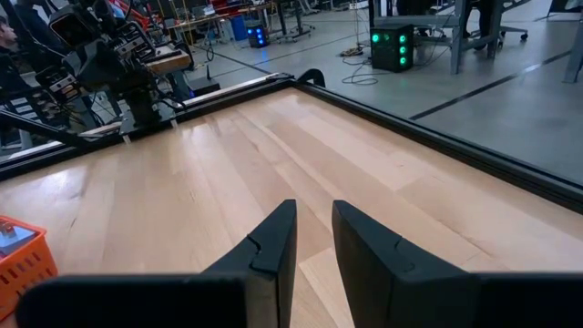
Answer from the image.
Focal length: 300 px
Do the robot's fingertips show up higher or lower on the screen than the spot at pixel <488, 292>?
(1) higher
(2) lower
(1) higher

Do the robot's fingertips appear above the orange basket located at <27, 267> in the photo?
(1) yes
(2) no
(1) yes

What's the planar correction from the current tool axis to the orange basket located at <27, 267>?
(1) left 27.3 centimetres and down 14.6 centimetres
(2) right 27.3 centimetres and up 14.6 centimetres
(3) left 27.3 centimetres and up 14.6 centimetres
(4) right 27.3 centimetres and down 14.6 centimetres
(1) left 27.3 centimetres and down 14.6 centimetres

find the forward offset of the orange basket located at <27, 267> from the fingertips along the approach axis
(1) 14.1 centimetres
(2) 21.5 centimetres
(1) 14.1 centimetres

